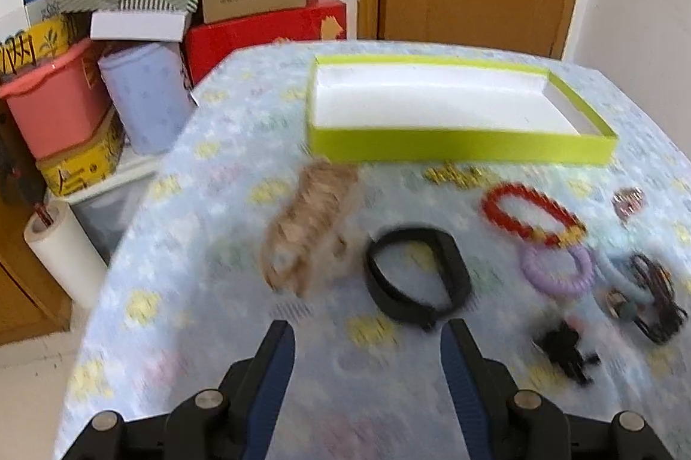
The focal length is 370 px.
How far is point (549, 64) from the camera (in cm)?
48.0
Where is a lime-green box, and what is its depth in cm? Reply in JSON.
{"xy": [449, 109], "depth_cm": 34.2}
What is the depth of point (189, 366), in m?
0.163
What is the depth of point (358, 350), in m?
0.176
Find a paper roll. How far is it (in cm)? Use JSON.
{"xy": [63, 246], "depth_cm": 59.5}
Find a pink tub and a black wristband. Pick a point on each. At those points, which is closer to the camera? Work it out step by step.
Pink tub: at (70, 117), depth ≈ 56.6 cm
Black wristband: at (389, 298), depth ≈ 18.0 cm
Compare the depths: 18.0 < 56.6
Answer: black wristband
